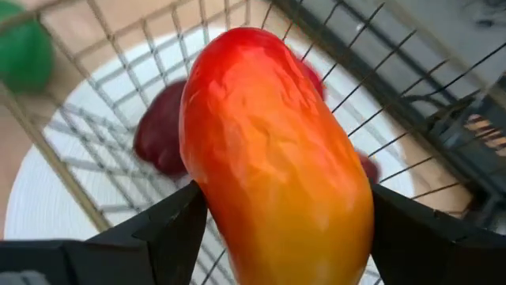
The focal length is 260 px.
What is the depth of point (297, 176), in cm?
7.0
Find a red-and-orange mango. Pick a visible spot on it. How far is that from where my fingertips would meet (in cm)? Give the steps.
Where the fingertips would meet: at (278, 187), depth ~ 10.9 cm
Red-and-orange mango: at (272, 158), depth ~ 7.2 cm
Ahead = object depth - fingertip depth = 7.2 - 10.9 = -3.7 cm
Right of the fingertips ~ -0.5 cm
Down from the fingertips ~ -1.4 cm
Distance = sqrt(ahead**2 + right**2 + down**2) = sqrt((-3.7)**2 + (-0.5)**2 + (-1.4)**2) = 4.0 cm
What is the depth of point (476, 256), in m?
0.052
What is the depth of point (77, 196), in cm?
10.7
